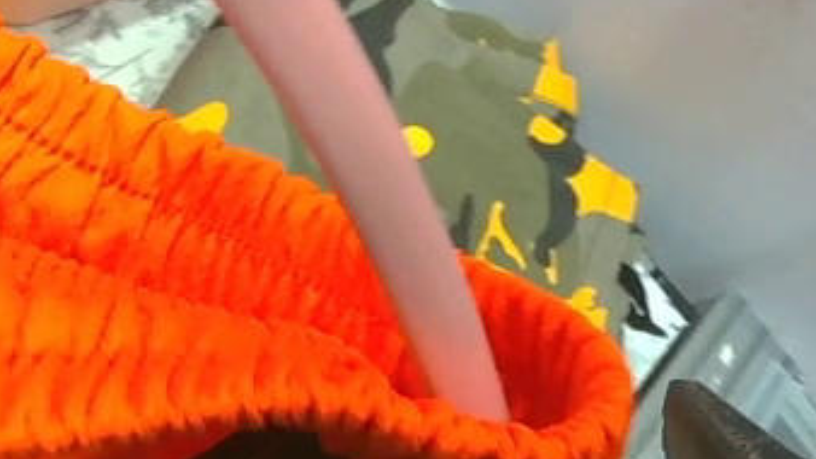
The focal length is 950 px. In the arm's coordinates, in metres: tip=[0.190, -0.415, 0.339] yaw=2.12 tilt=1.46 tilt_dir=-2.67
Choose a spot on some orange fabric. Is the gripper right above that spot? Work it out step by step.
Orange fabric: pixel (37, 291)
Going straight down, the gripper lands at: (505, 401)
Offset right in the picture ≈ -0.068 m
Offset up in the picture ≈ 0.000 m
Picture right, in the arm's axes = (cos(yaw), sin(yaw)) = (cos(2.12), sin(2.12)) = (-0.522, 0.853)
Picture up, in the arm's axes = (-sin(yaw), cos(yaw)) = (-0.853, -0.522)
Move = offset right × picture right + offset up × picture up = -0.068 × (-0.522, 0.853) + 0.000 × (-0.853, -0.522) = (0.035, -0.058) m
New position = tip + move = (0.190, -0.415) + (0.035, -0.058) = (0.225, -0.473) m
Distance to move = √(0.035² + (-0.058)²) = 0.068 m
Lined up (within 0.02 m)? 0.068 ≥ 0.02, so no
